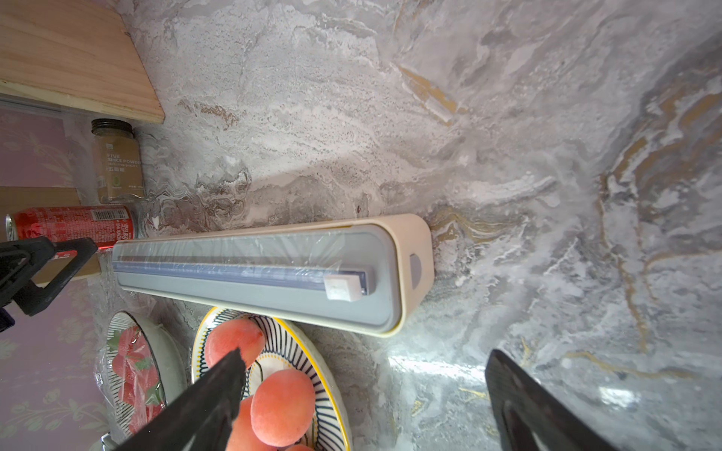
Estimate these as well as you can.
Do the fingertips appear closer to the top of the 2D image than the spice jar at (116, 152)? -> no
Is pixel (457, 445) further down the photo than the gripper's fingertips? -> yes
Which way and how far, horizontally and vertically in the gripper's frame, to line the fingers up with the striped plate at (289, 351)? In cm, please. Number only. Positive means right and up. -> [-7, -11]
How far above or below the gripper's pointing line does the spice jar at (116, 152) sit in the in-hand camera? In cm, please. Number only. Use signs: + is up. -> +1
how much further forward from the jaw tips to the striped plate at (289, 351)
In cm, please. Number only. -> 9
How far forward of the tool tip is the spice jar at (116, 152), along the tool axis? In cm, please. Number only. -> 29
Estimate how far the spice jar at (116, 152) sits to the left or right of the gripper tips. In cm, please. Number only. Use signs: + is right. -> -34
